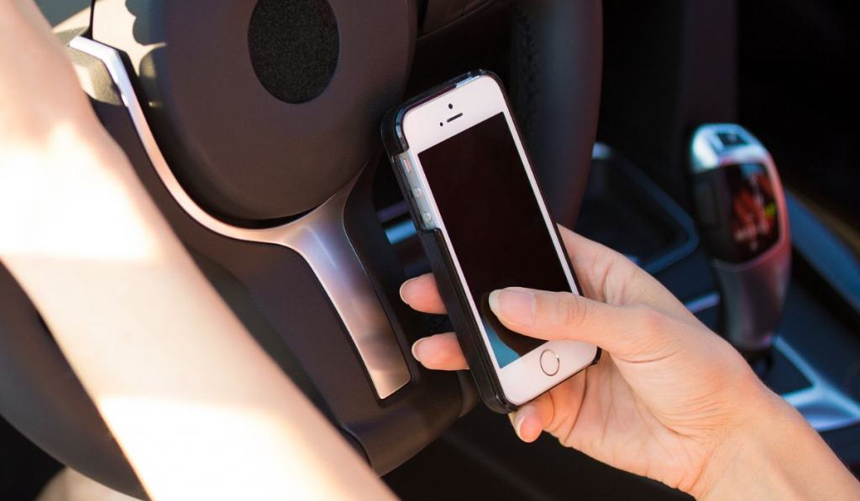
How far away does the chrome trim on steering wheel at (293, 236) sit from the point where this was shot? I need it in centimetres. 51.3
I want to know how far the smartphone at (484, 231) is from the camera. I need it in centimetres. 52.0
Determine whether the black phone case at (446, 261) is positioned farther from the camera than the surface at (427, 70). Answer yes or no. No
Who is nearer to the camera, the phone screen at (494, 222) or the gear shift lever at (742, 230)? phone screen
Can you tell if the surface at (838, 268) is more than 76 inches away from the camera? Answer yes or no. No
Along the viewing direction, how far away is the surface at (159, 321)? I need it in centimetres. 40.4
